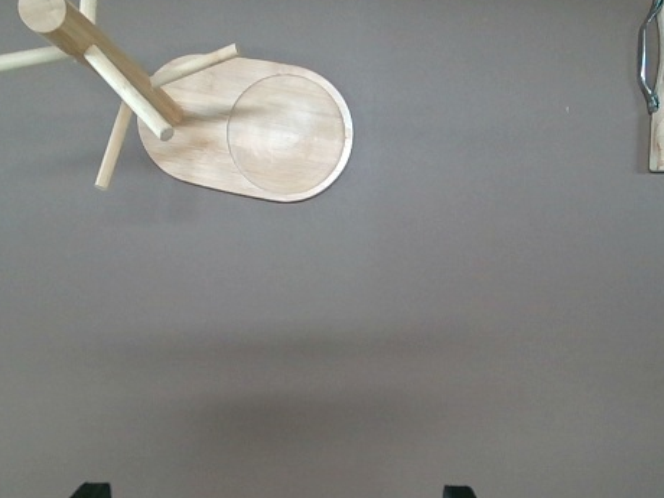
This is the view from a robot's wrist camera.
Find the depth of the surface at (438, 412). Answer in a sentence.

It's 60.5 cm away.

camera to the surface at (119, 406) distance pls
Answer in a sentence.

The camera is 58.5 cm from the surface at (119, 406).

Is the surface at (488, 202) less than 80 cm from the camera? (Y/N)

Y

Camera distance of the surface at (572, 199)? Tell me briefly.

About 60.3 cm from the camera.

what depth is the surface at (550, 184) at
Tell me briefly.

Maybe 60.0 cm.

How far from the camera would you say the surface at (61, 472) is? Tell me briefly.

About 58.4 cm.

